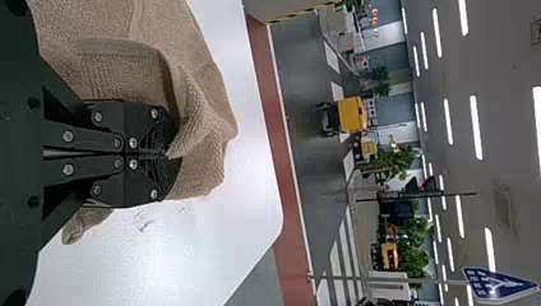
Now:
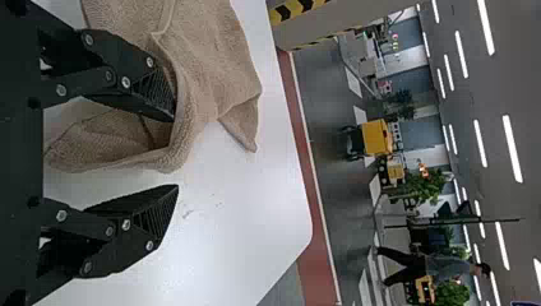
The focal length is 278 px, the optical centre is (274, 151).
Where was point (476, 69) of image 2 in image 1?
[450, 49]
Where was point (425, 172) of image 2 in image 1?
[396, 148]
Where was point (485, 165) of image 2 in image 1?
[451, 142]
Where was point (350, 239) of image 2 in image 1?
[323, 212]
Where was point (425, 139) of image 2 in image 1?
[398, 116]
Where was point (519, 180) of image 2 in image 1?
[480, 158]
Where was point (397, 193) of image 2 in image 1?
[369, 168]
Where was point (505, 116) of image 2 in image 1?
[472, 96]
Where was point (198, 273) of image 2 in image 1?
[161, 283]
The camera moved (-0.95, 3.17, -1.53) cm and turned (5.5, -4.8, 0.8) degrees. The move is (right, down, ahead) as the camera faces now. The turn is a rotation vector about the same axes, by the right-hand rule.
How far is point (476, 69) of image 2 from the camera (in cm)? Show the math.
In image 1: (450, 49)
Lens distortion: small
Without the rotation = (450, 49) rotated by (-5.5, 4.8, -0.8) degrees = (477, 71)
Parallax in y = 71 - 69 = 2 px, too small to triangulate
Depth ≈ 640.8 cm
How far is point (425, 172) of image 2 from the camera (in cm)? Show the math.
In image 1: (396, 148)
Lens distortion: small
Without the rotation = (396, 148) rotated by (-5.5, 4.8, -0.8) degrees = (426, 173)
Parallax in x = 426 - 425 = 1 px, too small to triangulate
Depth ≈ 847.7 cm
